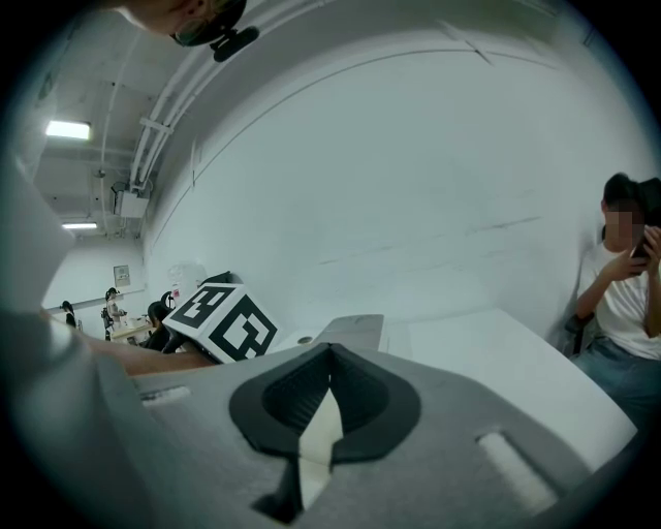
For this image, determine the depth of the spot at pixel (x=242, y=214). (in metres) ~0.894 m
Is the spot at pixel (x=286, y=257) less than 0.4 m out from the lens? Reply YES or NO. NO
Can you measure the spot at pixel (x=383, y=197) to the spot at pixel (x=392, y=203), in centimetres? ~4.4 cm
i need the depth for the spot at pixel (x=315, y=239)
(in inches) ~28.1 in
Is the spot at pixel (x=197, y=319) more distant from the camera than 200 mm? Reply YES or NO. NO
